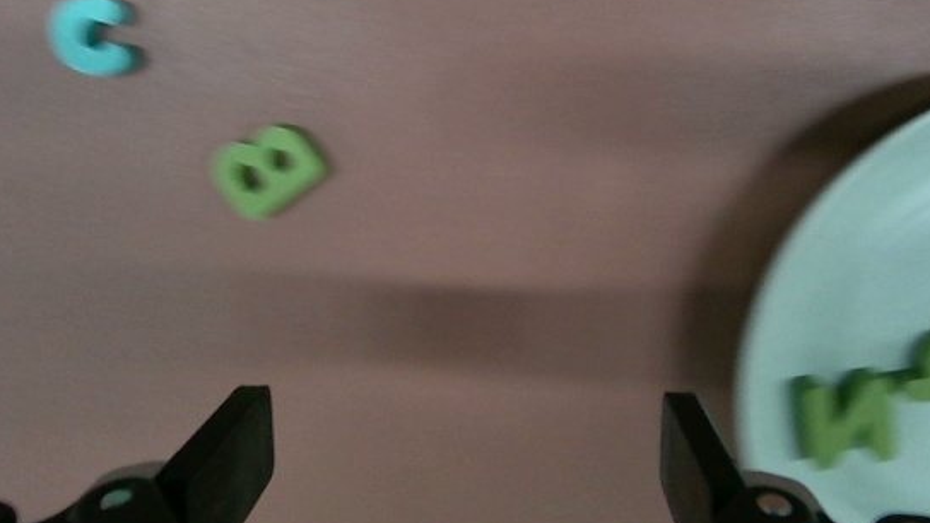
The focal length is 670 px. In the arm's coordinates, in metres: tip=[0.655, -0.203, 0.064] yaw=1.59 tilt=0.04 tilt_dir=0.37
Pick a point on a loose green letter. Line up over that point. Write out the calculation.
Loose green letter: at (267, 171)
Going straight down, the gripper lands at: (477, 326)
Gap right in the image ≈ -0.067 m
Gap up in the image ≈ 0.056 m
Image right, in the arm's axes = (cos(yaw), sin(yaw)) = (cos(1.59), sin(1.59)) = (-0.019, 1.000)
Image up, in the arm's axes = (-sin(yaw), cos(yaw)) = (-1.000, -0.019)
Move = gap right × image right + gap up × image up = -0.067 × (-0.019, 1.000) + 0.056 × (-1.000, -0.019) = (-0.055, -0.068) m
Goal = tip + move = (0.655, -0.203) + (-0.055, -0.068) = (0.600, -0.271) m
Distance to move = √((-0.055)² + (-0.068)²) = 0.087 m
Lined up before moving (within 0.02 m)? 0.087 ≥ 0.02, so no
